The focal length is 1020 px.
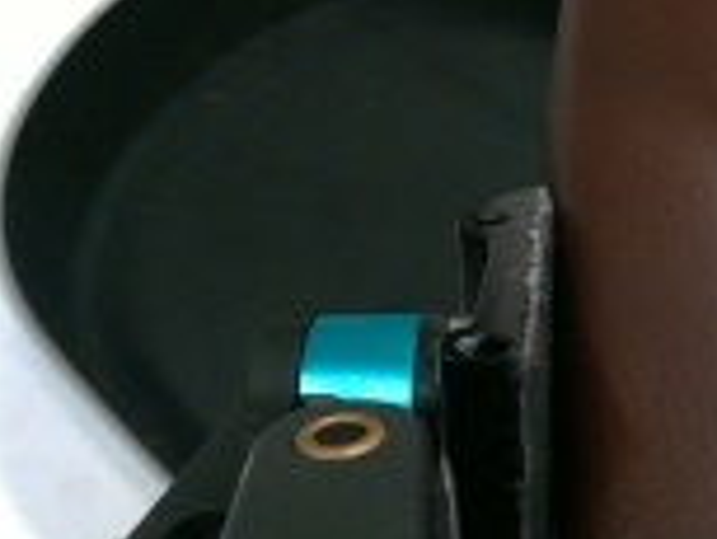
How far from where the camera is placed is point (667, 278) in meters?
0.094

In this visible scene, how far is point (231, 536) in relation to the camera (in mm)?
68

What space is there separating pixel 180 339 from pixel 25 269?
0.100 feet

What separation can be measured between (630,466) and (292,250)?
0.137 meters

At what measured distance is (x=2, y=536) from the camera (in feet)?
0.634

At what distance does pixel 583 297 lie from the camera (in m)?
0.099

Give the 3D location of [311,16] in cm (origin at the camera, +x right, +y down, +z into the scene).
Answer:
(-1.0, -6.1, 26.1)

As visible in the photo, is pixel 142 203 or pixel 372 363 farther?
pixel 142 203

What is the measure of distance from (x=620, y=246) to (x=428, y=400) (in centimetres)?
2.7

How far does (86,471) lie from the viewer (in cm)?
19.7

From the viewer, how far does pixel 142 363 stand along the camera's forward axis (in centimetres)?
20.8

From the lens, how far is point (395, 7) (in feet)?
0.851

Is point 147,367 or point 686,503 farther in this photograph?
point 147,367

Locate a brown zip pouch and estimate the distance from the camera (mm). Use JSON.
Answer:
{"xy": [695, 241], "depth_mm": 95}

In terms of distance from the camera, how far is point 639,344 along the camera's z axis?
3.61 inches

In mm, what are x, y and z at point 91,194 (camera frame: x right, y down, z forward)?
(-54, -15, 236)

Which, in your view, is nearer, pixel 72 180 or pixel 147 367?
pixel 147 367

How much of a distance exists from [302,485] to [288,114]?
0.178 metres
